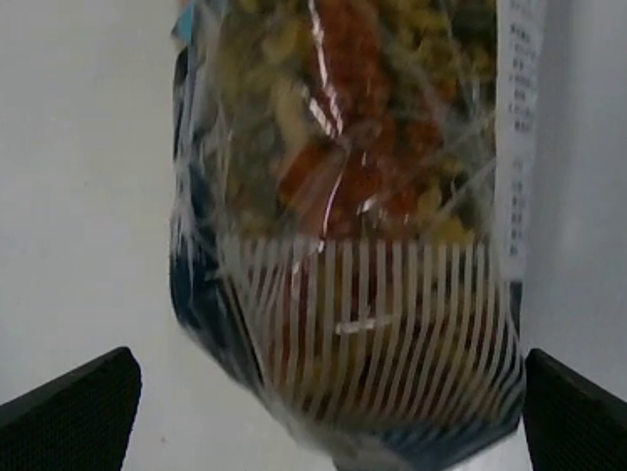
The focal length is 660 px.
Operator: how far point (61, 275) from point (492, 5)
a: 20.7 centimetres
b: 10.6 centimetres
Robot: a
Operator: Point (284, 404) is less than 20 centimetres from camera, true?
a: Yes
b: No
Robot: a
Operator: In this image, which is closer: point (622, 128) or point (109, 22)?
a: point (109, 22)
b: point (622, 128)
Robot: b
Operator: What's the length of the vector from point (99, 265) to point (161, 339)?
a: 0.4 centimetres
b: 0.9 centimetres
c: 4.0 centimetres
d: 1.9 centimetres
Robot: c
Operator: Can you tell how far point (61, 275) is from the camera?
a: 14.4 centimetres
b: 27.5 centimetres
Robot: b
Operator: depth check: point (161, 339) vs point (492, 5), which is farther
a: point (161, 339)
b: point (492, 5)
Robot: a
